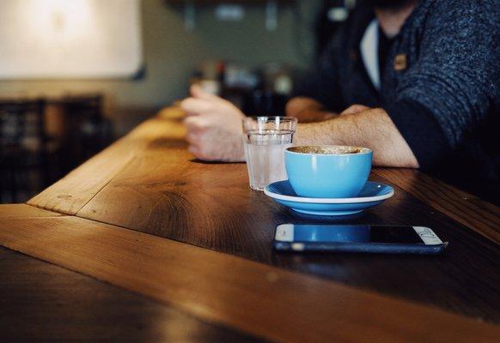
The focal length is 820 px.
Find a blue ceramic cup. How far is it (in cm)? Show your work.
Pixel: (327, 170)
Opposite edges: (286, 171), (370, 169)
Size in pixels = sqrt((370 - 286)**2 + (171 - 169)**2) = 84 px
Real size ~ 8.6 cm
Distance = focal length * real size / size in pixels = 820 * 8.6 / 84 = 84.0 cm
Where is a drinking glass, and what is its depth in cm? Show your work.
Pixel: (267, 147)
Opposite edges: (259, 189), (272, 117)
Size in pixels = sqrt((272 - 259)**2 + (189 - 117)**2) = 73 px
Real size ~ 9.0 cm
Distance = focal length * real size / size in pixels = 820 * 9.0 / 73 = 101.1 cm
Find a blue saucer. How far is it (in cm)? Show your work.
Pixel: (329, 204)
Opposite edges: (264, 192), (389, 197)
Size in pixels = sqrt((389 - 264)**2 + (197 - 192)**2) = 125 px
Real size ~ 12.5 cm
Distance = focal length * real size / size in pixels = 820 * 12.5 / 125 = 82.0 cm
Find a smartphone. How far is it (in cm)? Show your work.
Pixel: (357, 239)
Opposite edges: (275, 236), (447, 243)
Size in pixels = sqrt((447 - 275)**2 + (243 - 236)**2) = 172 px
Real size ~ 15.4 cm
Distance = focal length * real size / size in pixels = 820 * 15.4 / 172 = 73.4 cm
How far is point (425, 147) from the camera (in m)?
1.120
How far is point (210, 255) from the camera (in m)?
0.729
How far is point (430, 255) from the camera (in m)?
0.725
